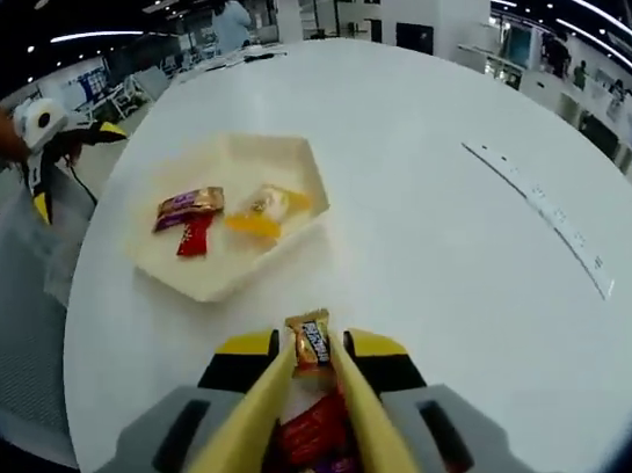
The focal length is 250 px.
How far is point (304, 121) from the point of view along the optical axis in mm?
359

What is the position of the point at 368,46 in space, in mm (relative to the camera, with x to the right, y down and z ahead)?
(263, -934, 922)

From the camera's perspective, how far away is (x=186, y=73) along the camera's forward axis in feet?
3.451

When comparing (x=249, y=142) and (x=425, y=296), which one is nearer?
(x=425, y=296)

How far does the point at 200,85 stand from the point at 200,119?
1.523 feet

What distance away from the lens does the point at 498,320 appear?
0.141m

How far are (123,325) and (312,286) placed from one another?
0.184 m

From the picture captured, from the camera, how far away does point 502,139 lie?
0.297 m

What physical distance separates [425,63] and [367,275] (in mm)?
887

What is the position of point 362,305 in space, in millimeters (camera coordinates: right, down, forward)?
(33, 49, 168)

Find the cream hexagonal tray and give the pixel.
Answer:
(295,159)

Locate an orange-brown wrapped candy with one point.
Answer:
(312,341)

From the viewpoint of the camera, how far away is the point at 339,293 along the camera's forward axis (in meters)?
0.176

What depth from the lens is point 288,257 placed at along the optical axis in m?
0.200

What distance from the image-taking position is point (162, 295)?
18.6cm

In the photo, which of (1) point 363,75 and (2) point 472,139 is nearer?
(2) point 472,139

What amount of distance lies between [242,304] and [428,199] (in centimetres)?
19.7

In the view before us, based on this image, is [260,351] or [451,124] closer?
[260,351]

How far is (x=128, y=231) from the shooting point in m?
0.244
